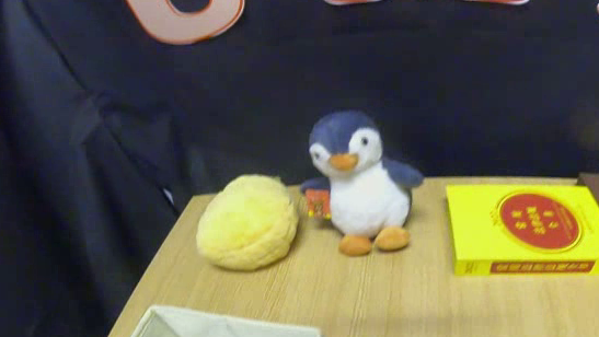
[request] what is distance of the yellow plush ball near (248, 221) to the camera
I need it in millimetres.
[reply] ~492 mm
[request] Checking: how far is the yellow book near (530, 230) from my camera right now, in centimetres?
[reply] ~42.3 cm
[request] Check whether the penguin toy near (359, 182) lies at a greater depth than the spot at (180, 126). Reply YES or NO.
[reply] NO
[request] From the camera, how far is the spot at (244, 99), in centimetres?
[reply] ~79.2 cm
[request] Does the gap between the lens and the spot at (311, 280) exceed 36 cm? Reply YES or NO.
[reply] YES
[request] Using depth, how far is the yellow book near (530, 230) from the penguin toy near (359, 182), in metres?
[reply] ~0.255 m
